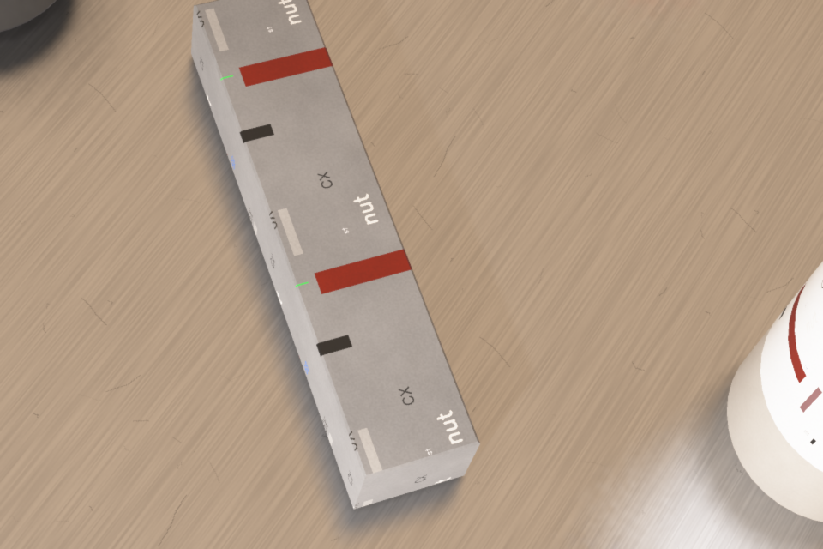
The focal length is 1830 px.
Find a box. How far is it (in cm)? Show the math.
Pixel: (332, 250)
Opposite edges: (265, 263), (392, 217)
Apparent size = sqrt((392 - 265)^2 + (263 - 217)^2) = 135 px
Actual size: about 5.1 cm
Depth = focal length * actual size / apparent size = 1830 * 5.1 / 135 = 69.1 cm
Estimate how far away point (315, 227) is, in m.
0.634
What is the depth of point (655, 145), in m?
0.708
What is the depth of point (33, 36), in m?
0.691
